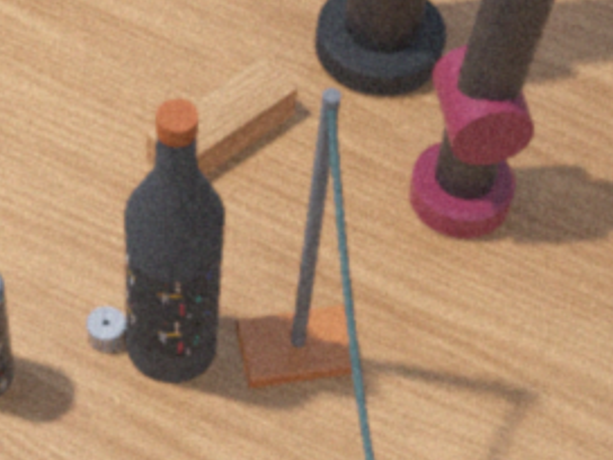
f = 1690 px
### What depth does the camera see the block at <237, 113> at? A rough figure will do.
1.5 m, roughly.

### Find the real distance, not the image one, between the gear at <107, 330> and the spot at <472, 152>. A rough figure will do.
~0.3 m

### How far does the camera sit from the spot at <472, 152>? A rough figure will do.
Looks like 1.4 m.

### is the gear at <107, 330> further away than 3 m from cam
(yes/no)
no

### The spot at <456, 201> is how far from the camera? A rough figure will do.
Estimated at 1.5 m.

